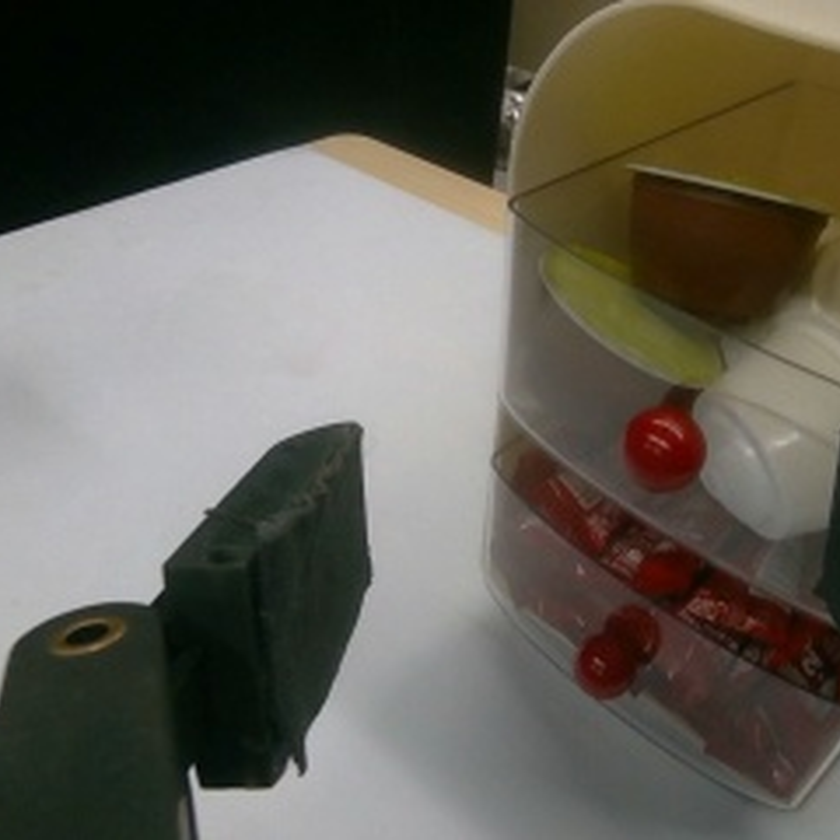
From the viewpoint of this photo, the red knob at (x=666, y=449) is 5.9 inches away.
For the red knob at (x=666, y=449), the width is 0.6 inches.
